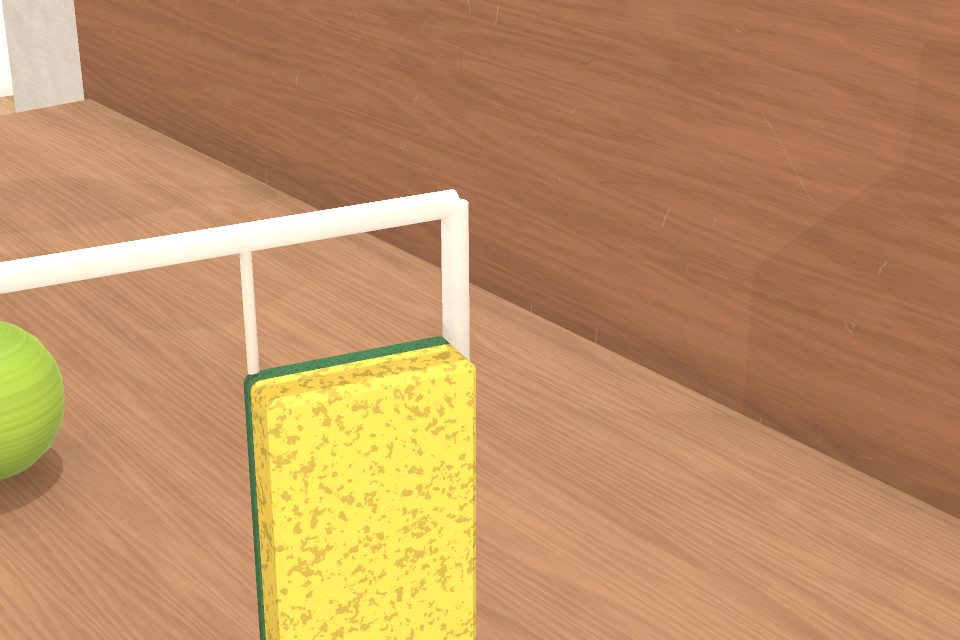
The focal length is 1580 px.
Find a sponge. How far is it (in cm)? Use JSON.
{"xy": [365, 495], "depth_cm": 50.0}
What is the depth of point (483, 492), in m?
0.736
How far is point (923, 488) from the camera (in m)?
0.724
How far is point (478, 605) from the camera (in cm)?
65.1
